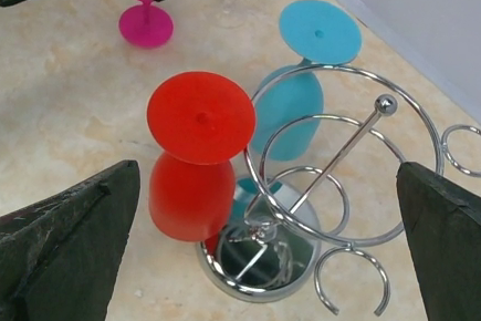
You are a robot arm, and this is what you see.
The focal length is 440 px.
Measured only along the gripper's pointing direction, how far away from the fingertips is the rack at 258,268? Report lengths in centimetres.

9.3 cm

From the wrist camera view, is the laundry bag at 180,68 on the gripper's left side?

Not in the image

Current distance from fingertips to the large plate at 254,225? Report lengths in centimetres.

Not in view

